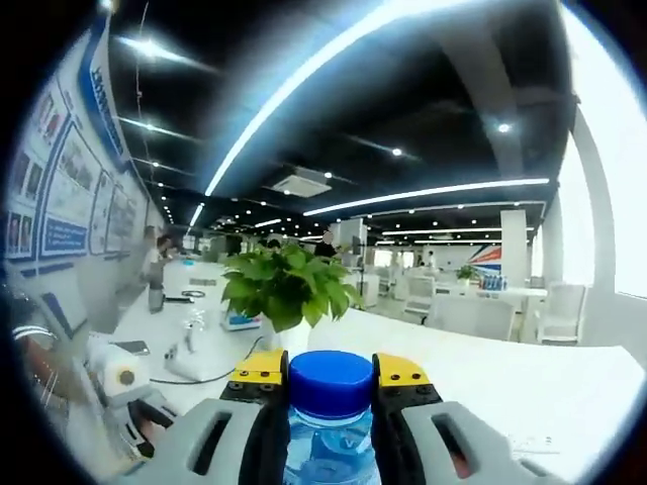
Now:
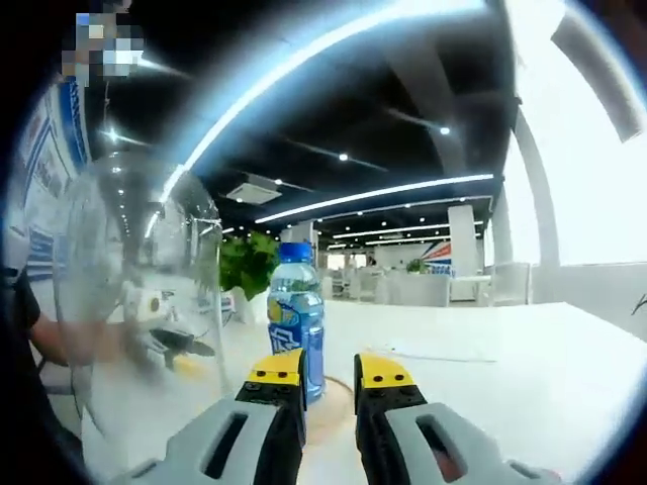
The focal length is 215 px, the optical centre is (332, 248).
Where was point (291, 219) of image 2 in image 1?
[340, 214]
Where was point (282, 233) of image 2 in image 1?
[331, 227]
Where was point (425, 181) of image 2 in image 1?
[478, 182]
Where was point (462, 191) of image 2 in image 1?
[516, 195]
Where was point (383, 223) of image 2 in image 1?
[434, 223]
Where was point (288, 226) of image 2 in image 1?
[337, 220]
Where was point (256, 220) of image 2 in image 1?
[304, 213]
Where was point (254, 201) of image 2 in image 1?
[302, 194]
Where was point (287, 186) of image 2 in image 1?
[337, 180]
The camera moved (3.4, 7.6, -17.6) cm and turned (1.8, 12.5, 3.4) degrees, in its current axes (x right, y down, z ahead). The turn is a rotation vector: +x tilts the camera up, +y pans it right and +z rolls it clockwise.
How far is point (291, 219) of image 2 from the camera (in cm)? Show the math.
In image 1: (340, 214)
Lens distortion: small
Corrected for the turn = (340, 214) rotated by (-1.8, -12.5, -3.4) degrees = (291, 221)
Disparity in y = 221 - 219 = 2 px, too small to triangulate
Estimated depth ≈ 502.5 cm
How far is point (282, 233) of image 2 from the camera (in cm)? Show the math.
In image 1: (331, 227)
Lens distortion: small
Corrected for the turn = (331, 227) rotated by (-1.8, -12.5, -3.4) degrees = (282, 235)
Disparity in y = 235 - 233 = 2 px, too small to triangulate
Estimated depth ≈ 505.9 cm
